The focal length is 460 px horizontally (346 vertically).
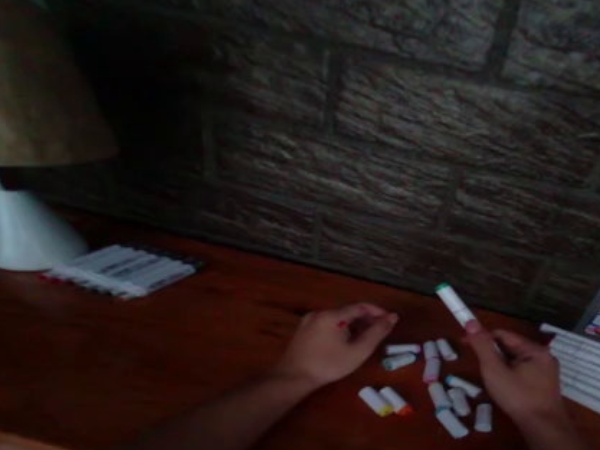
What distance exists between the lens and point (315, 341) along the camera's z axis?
385 mm

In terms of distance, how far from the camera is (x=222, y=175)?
2.227 ft

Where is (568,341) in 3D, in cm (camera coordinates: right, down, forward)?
(30.2, 16.6, 45.3)

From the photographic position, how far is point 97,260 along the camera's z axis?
2.002ft

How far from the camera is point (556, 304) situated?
533 millimetres

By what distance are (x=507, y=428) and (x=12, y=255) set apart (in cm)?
55.7

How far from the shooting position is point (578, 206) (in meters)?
0.480

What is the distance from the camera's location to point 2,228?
0.594 m

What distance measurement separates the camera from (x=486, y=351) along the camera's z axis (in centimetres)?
34.8

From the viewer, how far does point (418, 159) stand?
1.815 feet

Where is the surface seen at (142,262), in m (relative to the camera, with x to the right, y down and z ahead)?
(-0.173, 0.063, 0.611)

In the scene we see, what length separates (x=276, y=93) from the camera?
59.8 cm

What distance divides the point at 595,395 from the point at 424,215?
345 mm

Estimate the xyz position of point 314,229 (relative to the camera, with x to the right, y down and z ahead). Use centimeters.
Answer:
(2.1, 0.8, 65.2)
